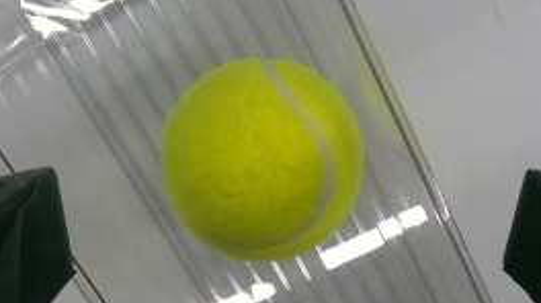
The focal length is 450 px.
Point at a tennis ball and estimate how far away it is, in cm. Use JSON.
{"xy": [263, 160], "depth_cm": 12.0}
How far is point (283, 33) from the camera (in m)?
0.174
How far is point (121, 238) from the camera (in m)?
0.193
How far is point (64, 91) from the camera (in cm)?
17.8
